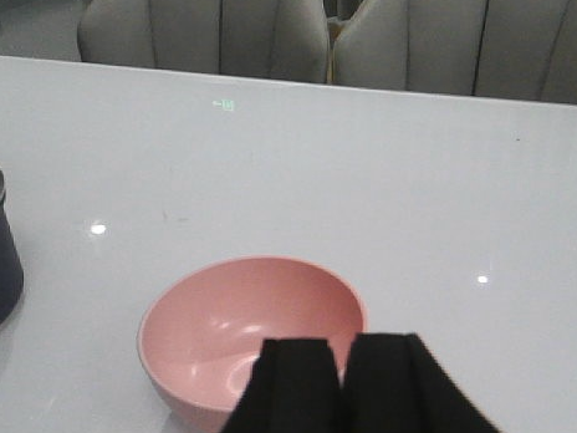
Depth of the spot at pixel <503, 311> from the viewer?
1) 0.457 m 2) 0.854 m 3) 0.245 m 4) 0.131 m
1
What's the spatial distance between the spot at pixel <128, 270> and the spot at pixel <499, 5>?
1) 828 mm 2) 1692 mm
1
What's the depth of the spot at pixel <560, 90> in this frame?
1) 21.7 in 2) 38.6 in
2
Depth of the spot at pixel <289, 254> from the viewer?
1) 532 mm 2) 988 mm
1
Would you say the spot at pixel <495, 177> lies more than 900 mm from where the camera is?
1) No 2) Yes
1
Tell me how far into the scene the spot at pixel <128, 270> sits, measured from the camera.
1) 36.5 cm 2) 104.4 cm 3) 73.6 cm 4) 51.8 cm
4
